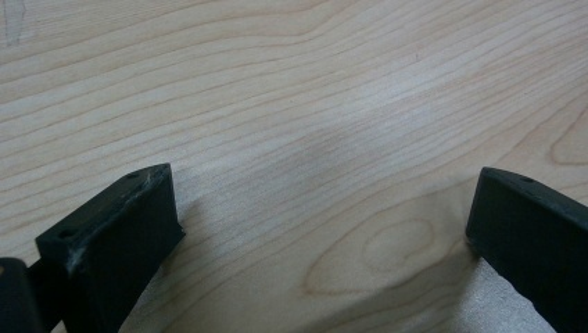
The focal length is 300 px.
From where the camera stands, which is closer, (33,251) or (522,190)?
(522,190)

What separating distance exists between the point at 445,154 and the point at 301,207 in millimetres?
56

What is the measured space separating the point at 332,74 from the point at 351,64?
0.033 ft

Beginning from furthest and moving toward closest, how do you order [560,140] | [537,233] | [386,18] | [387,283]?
[386,18] > [560,140] > [387,283] > [537,233]

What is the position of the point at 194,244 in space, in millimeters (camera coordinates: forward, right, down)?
(96, -32, 25)

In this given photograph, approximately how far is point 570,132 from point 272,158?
113 millimetres

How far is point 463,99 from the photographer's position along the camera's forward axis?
11.9cm

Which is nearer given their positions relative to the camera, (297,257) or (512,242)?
(512,242)

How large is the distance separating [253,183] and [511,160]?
9.3 centimetres

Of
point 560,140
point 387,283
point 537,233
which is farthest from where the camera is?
point 560,140

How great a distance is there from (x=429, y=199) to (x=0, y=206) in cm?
14.5

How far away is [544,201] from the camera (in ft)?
0.21

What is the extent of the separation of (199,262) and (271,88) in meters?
0.07

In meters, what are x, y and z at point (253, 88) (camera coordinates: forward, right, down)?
(0.122, -0.017, -0.032)

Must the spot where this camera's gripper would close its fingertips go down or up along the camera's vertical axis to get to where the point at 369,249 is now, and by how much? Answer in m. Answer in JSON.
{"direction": "down", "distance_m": 0.018}

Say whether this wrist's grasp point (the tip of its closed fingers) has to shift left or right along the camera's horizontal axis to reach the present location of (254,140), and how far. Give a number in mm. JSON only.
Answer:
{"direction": "left", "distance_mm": 24}

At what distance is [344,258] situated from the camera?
93 mm

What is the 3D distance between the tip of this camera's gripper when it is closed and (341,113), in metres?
0.03

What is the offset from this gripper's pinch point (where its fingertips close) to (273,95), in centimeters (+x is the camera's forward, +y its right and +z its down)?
(0.6, -1.8, -3.6)

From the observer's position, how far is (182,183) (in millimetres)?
104

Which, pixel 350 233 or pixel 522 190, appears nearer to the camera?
pixel 522 190

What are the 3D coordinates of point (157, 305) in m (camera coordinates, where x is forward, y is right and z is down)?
(0.088, -0.040, 0.041)

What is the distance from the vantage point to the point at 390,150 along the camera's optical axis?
110 millimetres

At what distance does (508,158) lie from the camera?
0.355 ft

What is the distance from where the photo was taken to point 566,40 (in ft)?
0.43

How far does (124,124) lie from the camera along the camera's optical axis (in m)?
0.12

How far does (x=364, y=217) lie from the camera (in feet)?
0.33
